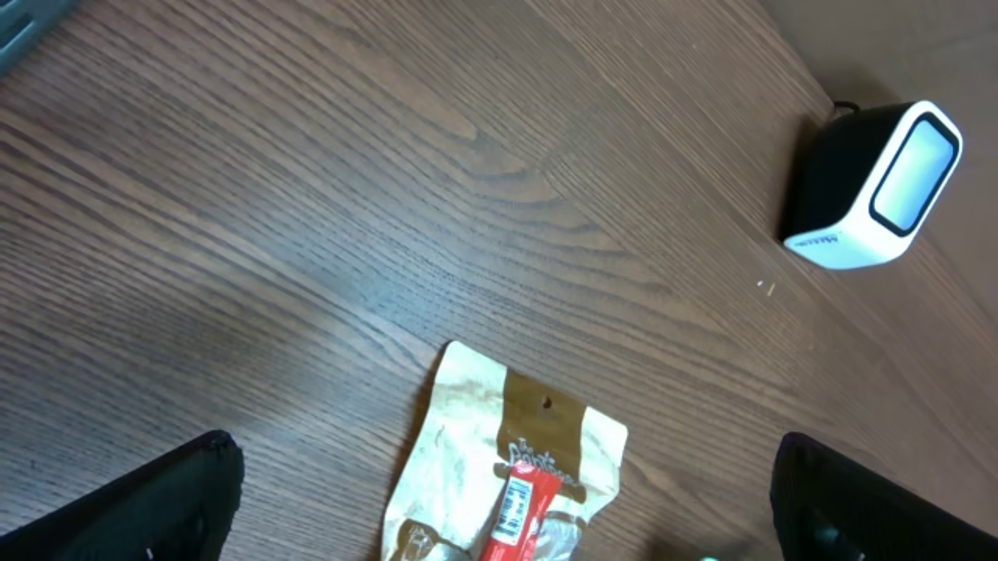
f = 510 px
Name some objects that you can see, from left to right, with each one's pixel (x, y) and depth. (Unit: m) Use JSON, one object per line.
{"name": "white and brown bag", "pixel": [484, 418], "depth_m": 0.285}
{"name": "red packet", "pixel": [529, 491], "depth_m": 0.279}
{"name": "white and black clock", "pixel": [870, 181], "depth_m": 0.373}

